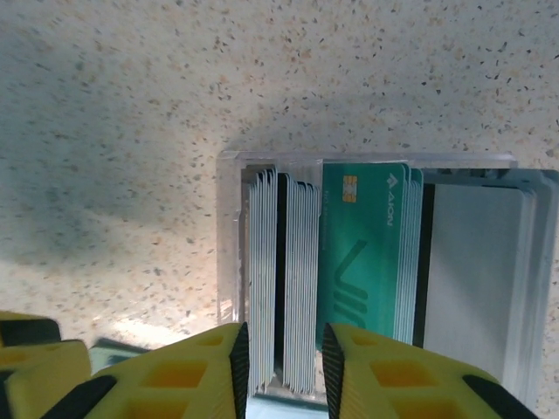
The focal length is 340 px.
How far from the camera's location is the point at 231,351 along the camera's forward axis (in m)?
0.07

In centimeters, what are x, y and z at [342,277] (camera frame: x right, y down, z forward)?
(2.6, 2.7, 14.2)

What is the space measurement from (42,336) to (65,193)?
8.0cm

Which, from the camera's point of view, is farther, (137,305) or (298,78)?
(137,305)

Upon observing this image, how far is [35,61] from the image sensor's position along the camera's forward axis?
0.594 ft

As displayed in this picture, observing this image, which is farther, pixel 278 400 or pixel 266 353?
pixel 278 400

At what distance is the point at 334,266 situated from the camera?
145 millimetres

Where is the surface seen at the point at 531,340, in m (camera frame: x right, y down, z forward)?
(0.080, 0.041, 0.108)

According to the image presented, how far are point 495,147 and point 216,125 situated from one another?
0.15 m

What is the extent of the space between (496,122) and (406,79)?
51 millimetres

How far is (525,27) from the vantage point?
0.550 feet

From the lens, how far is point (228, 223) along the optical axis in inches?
7.37

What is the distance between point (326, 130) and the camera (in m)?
0.18

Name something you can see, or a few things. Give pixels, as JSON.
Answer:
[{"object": "clear box", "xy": [225, 244]}]

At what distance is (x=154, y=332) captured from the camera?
19.8 centimetres

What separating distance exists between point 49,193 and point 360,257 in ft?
0.57

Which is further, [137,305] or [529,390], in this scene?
[137,305]

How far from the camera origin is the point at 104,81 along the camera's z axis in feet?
0.59
